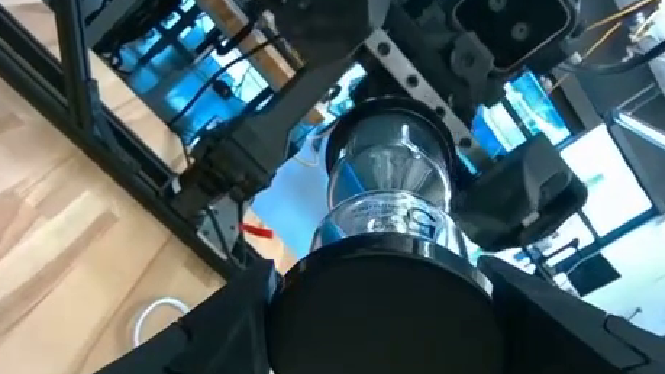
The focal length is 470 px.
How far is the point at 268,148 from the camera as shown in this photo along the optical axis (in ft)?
1.73

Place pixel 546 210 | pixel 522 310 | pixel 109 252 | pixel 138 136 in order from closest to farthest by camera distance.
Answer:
pixel 522 310
pixel 546 210
pixel 109 252
pixel 138 136

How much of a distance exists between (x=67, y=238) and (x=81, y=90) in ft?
0.53

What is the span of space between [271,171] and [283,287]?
1.486ft

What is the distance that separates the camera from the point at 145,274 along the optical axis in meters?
0.49

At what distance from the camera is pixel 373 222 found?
9.5cm

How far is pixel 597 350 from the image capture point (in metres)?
0.06

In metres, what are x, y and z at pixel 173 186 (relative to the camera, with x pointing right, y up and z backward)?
(-0.189, 0.001, -0.565)

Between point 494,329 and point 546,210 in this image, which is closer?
point 494,329

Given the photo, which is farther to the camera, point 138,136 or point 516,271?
point 138,136

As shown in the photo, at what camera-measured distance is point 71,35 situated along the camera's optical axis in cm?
47.5

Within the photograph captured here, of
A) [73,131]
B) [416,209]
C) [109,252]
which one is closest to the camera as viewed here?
[416,209]

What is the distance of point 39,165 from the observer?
18.23 inches

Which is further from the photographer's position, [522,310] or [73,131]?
[73,131]

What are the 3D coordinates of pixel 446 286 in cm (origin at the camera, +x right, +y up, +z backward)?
(2.0, -1.7, -8.1)

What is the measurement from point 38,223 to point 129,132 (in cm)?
19.0

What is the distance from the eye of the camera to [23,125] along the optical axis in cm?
47.8

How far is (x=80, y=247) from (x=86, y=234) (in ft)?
0.06

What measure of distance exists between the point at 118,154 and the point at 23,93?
10.8cm

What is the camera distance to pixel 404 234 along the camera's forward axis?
0.281 feet

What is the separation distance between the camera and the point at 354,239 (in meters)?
0.09

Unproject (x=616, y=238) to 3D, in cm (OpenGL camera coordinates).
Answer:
(269.1, -48.7, -437.0)

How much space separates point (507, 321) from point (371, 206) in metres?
0.04
